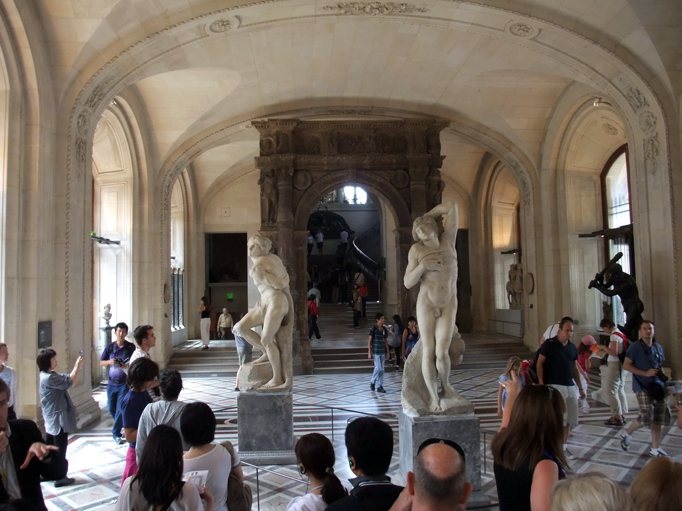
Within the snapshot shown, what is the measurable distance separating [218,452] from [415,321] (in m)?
7.94

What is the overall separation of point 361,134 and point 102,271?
6.60 m

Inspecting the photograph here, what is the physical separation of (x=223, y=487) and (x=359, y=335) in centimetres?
1300

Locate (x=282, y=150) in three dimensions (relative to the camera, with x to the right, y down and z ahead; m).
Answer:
(-1.36, -2.44, 12.77)

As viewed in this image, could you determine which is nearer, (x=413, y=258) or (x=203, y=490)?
(x=203, y=490)

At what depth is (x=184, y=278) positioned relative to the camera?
16.7 meters

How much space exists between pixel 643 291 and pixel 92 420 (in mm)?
8372

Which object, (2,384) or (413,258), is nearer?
(2,384)

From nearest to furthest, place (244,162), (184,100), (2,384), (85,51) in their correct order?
(2,384)
(85,51)
(184,100)
(244,162)

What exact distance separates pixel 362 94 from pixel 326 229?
17252mm

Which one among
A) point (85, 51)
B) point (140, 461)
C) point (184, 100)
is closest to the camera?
point (140, 461)

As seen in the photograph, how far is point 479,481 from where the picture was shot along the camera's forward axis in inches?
178

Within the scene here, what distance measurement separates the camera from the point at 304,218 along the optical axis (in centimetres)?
1289

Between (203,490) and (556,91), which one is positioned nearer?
(203,490)

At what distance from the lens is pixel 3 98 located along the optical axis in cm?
675

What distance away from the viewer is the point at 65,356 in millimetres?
7434

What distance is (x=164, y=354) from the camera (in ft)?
41.0

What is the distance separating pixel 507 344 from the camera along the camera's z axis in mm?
13406

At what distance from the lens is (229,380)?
11.3m

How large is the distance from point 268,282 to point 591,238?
9283mm

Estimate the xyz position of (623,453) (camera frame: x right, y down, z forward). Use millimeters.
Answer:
(2906, 2037, 5688)

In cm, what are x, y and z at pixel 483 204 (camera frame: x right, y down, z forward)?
(442, -158, 1712)

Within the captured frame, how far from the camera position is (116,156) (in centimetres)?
1152
